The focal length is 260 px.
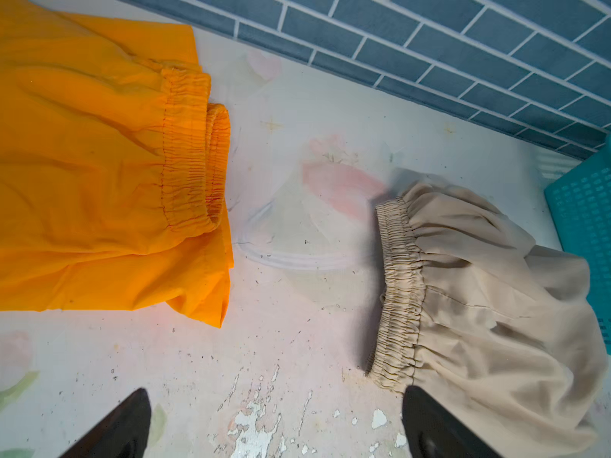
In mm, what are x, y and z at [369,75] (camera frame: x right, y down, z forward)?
(103, -240, 470)

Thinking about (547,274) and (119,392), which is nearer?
(119,392)

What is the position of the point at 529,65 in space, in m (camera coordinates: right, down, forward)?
(0.347, -0.238, 0.471)

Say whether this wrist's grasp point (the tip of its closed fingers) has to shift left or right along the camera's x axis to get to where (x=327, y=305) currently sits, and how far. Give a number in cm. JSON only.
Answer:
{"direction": "right", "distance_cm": 3.7}

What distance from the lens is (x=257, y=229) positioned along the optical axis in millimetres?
311

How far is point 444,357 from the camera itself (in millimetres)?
288

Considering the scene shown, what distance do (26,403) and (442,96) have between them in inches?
27.27

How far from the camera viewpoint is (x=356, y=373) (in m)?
0.306

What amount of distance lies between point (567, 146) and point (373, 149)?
0.511 meters

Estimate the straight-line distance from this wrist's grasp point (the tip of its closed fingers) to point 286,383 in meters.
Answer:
0.209

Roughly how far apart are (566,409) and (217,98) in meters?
0.510

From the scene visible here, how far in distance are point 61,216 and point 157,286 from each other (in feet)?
0.312

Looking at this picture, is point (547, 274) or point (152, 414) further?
point (547, 274)

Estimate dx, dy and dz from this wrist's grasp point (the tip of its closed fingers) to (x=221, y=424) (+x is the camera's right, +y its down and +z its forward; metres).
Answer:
(-0.072, 0.124, 0.146)

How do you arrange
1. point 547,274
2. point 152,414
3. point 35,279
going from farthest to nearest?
point 547,274 > point 152,414 > point 35,279

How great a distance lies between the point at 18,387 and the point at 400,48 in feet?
1.946

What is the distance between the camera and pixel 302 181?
14.09 inches

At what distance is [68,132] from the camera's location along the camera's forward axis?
0.197 metres

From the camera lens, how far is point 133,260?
0.228 metres

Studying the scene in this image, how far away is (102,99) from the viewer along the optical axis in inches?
8.51

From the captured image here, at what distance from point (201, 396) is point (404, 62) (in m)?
0.525

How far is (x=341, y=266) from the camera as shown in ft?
1.118

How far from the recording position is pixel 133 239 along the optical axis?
0.742ft

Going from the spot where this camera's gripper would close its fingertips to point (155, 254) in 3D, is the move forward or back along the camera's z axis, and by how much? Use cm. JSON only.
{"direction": "forward", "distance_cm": 14.9}

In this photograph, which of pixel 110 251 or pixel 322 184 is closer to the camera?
pixel 110 251

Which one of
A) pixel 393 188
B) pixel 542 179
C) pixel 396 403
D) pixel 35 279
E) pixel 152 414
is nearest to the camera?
pixel 35 279

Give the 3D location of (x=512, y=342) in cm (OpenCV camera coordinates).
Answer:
(20.2, 10.6, 27.3)
